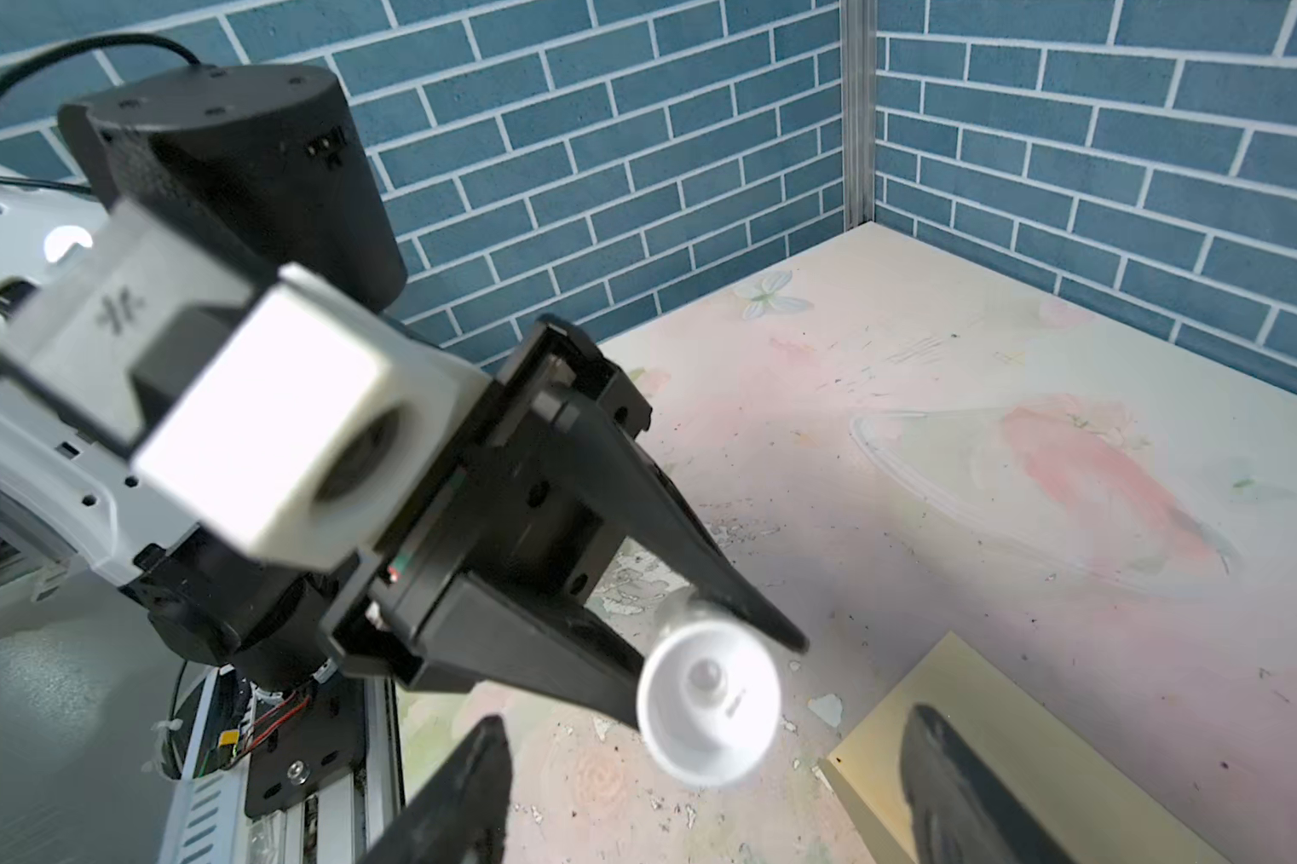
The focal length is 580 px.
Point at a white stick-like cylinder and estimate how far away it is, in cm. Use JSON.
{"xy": [710, 682], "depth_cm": 11.7}
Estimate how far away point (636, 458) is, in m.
0.15
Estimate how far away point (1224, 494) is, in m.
0.41
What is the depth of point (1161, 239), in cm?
53.7
